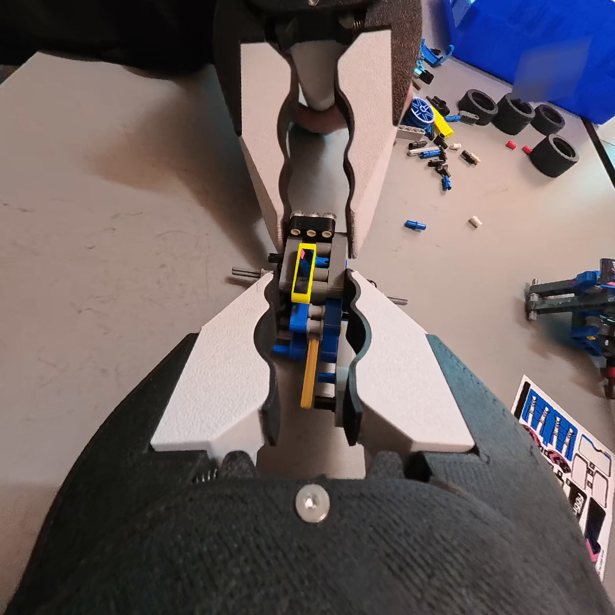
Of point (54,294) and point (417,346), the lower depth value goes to point (417,346).
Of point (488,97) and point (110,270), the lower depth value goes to point (110,270).
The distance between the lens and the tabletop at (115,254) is one hundred fifty-seven millimetres.
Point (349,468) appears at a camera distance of one hundred forty-eight millimetres.
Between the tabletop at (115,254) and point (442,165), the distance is two hundred seventy-two millimetres.
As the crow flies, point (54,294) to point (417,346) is one hundred sixty-four millimetres.
